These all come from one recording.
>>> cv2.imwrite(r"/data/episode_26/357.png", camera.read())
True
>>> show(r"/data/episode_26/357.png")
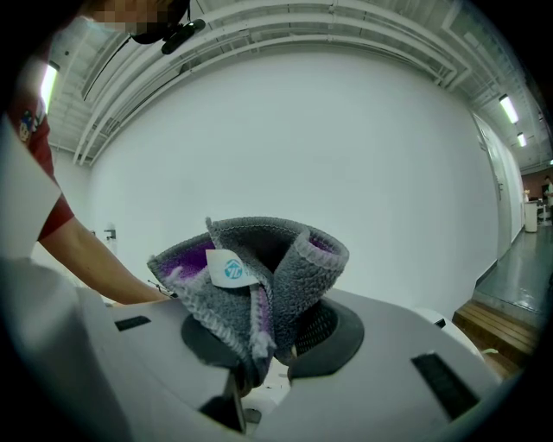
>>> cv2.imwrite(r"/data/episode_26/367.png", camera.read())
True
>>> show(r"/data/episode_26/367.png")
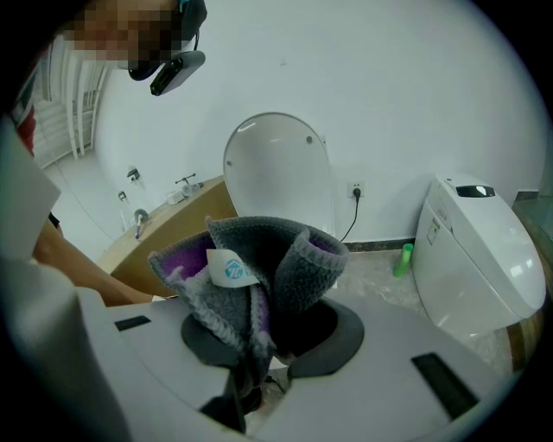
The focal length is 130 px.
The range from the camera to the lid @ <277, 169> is 38.8cm.
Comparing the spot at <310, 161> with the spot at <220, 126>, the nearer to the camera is the spot at <310, 161>.
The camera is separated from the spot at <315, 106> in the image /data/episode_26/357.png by 56.7cm.
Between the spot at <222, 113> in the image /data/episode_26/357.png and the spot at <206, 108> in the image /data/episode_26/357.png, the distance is 17.8cm.
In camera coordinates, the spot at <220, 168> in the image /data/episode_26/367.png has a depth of 65.9cm.
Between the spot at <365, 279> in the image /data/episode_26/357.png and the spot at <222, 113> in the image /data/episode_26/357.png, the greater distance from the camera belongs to the spot at <222, 113> in the image /data/episode_26/357.png.
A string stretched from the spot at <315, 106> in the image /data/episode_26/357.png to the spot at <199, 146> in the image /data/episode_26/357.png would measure 71.4cm.
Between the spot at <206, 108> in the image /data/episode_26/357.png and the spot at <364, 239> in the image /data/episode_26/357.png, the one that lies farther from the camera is the spot at <206, 108> in the image /data/episode_26/357.png.
